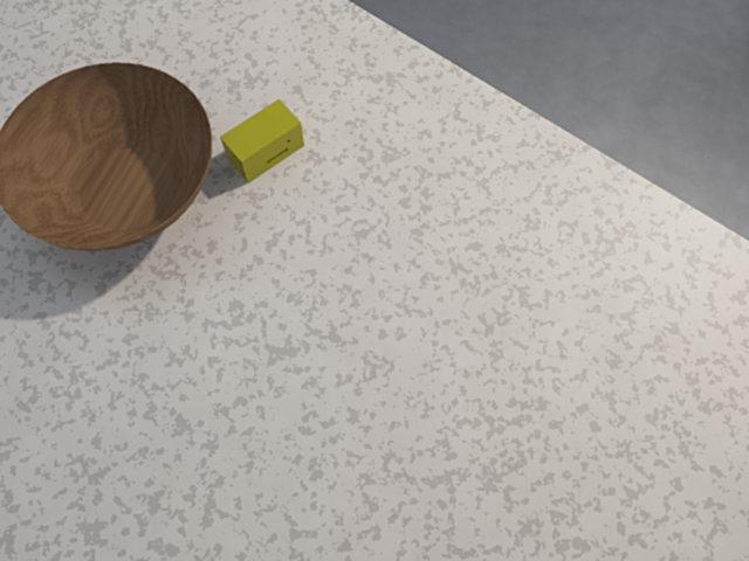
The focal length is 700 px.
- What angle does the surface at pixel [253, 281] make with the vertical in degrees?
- 90°
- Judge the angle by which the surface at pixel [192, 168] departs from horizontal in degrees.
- 46°
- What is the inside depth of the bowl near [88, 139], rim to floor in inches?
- 3.0 inches
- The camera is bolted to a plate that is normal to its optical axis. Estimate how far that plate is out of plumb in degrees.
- 67°
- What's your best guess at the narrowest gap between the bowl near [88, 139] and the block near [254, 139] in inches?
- 0.7 inches
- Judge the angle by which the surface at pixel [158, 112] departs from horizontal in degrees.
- 49°
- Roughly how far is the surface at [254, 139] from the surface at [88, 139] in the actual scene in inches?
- 7.7 inches
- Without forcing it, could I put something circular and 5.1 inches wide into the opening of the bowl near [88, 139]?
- yes
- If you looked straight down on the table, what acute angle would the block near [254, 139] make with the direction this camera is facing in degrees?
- 50°
